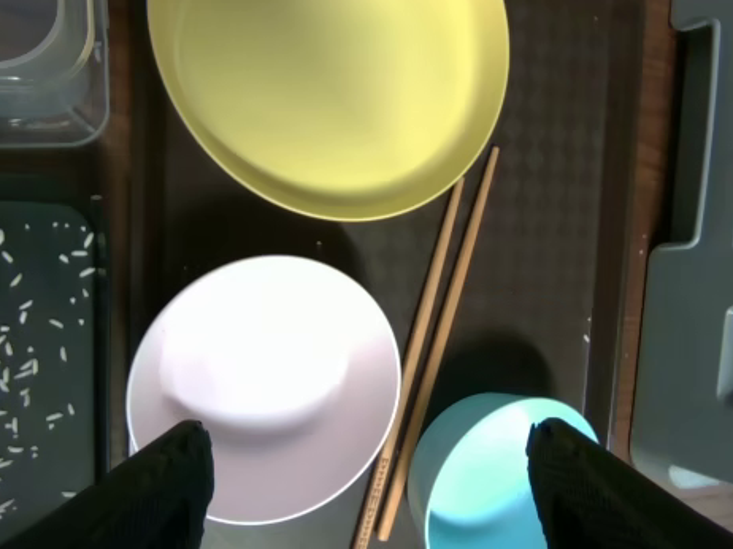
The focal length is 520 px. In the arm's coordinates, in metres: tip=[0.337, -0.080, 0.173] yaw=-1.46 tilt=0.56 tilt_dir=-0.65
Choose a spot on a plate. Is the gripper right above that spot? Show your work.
Plate: pixel (265, 360)
Spot straight below the gripper: (230, 314)
Error right in the image ≈ 0.019 m
Error up in the image ≈ -0.026 m
Image right, in the arm's axes = (cos(yaw), sin(yaw)) = (cos(-1.46), sin(-1.46)) = (0.111, -0.994)
Image up, in the arm's axes = (-sin(yaw), cos(yaw)) = (0.994, 0.111)
Move = error right × image right + error up × image up = 0.019 × (0.111, -0.994) + (-0.026) × (0.994, 0.111) = (-0.024, -0.022) m
Target = tip + move = (0.337, -0.080) + (-0.024, -0.022) = (0.313, -0.102) m
Distance to move = √((-0.024)² + (-0.022)²) = 0.033 m
Lined up (within 0.02 m)? 0.033 ≥ 0.02, so no
